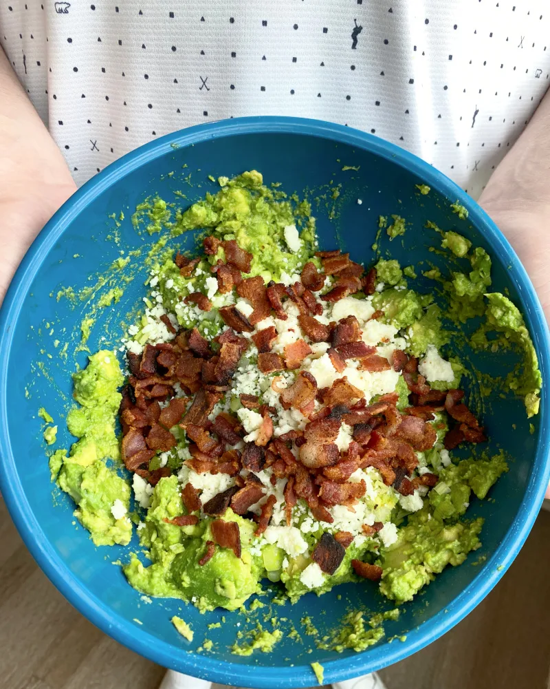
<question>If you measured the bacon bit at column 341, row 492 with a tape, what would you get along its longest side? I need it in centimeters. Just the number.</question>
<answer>2.1</answer>
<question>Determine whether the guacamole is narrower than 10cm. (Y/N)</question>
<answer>N</answer>
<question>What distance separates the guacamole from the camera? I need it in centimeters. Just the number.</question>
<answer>37.2</answer>
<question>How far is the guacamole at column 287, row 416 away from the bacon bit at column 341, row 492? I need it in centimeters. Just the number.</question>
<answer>4.2</answer>
